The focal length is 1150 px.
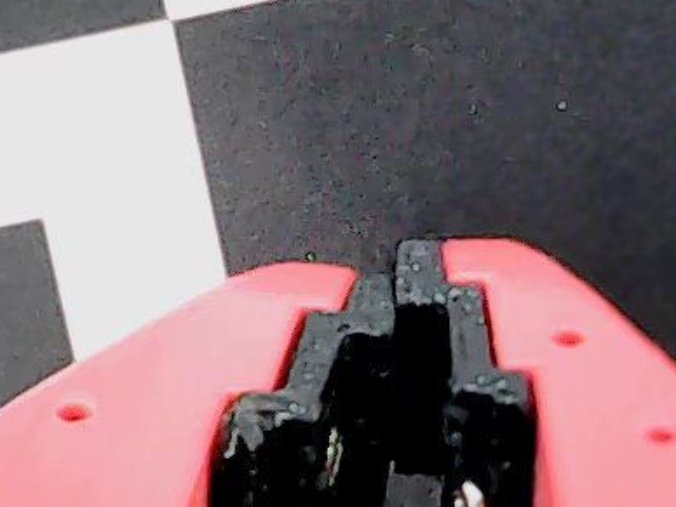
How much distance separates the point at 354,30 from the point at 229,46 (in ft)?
0.034

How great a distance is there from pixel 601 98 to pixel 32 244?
0.049m

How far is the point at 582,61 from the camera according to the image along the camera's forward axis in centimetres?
9.3

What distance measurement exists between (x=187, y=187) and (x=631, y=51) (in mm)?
38

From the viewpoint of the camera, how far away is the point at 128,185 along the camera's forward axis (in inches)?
3.72

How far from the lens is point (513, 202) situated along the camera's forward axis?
0.308 feet

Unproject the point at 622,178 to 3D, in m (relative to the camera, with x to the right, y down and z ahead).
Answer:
(0.024, -0.006, 0.094)

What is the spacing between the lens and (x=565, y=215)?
0.094 metres

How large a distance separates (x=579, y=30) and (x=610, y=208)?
0.015 metres

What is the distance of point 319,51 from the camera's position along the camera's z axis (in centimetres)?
9.4

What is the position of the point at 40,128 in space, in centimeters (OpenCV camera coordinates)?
(-2.4, -1.0, 9.4)

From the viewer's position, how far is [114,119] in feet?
0.309

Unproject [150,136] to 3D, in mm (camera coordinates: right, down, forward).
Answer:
(-15, -10, 94)

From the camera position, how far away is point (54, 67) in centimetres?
9.4

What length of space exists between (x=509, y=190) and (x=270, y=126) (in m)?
0.020

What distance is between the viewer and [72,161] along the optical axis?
0.310ft

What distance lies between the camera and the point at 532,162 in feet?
0.307
